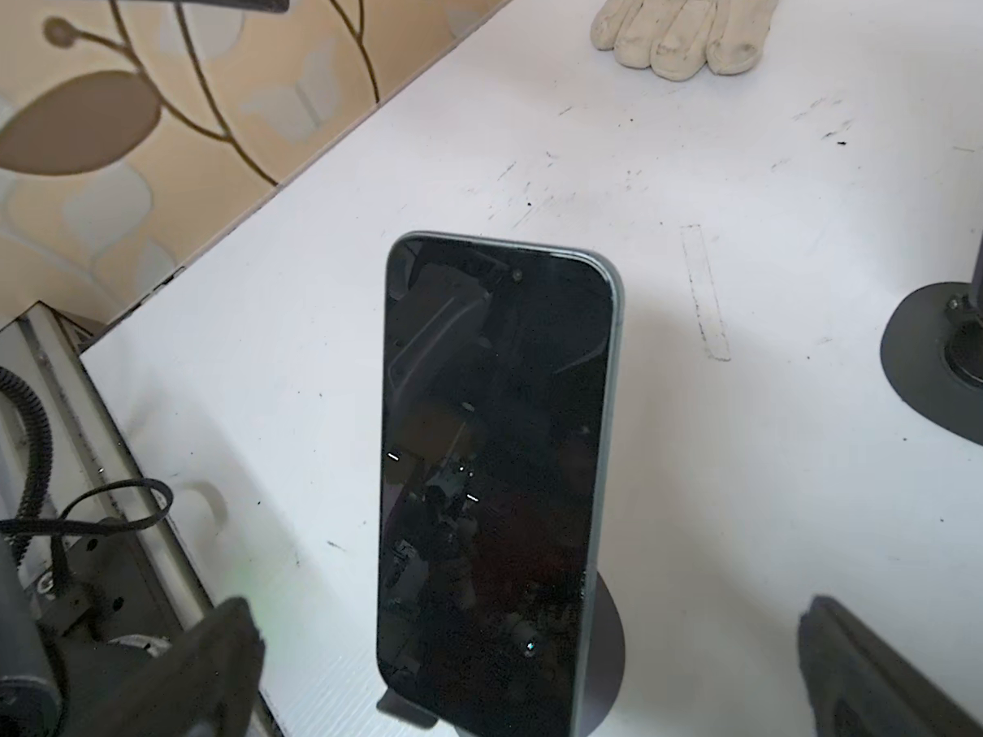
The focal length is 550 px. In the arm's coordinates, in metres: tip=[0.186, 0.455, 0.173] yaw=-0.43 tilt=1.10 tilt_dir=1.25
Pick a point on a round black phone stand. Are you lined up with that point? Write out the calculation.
Round black phone stand: pixel (613, 652)
Going straight down, the gripper lands at: (583, 678)
Gap right in the image ~ 0.003 m
Gap up in the image ~ 0.016 m
Image right, in the arm's axes = (cos(yaw), sin(yaw)) = (cos(-0.43), sin(-0.43)) = (0.909, -0.417)
Image up, in the arm's axes = (-sin(yaw), cos(yaw)) = (0.417, 0.909)
Move = gap right * image right + gap up * image up = 0.003 * (0.909, -0.417) + 0.016 * (0.417, 0.909) = (0.009, 0.013) m
New position = tip + move = (0.186, 0.455) + (0.009, 0.013) = (0.195, 0.468) m
Length of the move = sqrt(0.009**2 + 0.013**2) = 0.016 m
Lined up (within 0.02 m)? 0.016 < 0.02, so yes
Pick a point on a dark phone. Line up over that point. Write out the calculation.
Dark phone: pixel (491, 486)
Going straight down, the gripper lands at: (583, 678)
Gap right in the image ~ -0.021 m
Gap up in the image ~ 0.042 m
Image right, in the arm's axes = (cos(yaw), sin(yaw)) = (cos(-0.43), sin(-0.43)) = (0.909, -0.417)
Image up, in the arm's axes = (-sin(yaw), cos(yaw)) = (0.417, 0.909)
Move = gap right * image right + gap up * image up = -0.021 * (0.909, -0.417) + 0.042 * (0.417, 0.909) = (-0.002, 0.047) m
New position = tip + move = (0.186, 0.455) + (-0.002, 0.047) = (0.184, 0.502) m
Length of the move = sqrt((-0.002)**2 + 0.047**2) = 0.047 m
Lined up before moving (within 0.02 m)? 0.047 >= 0.02, so no
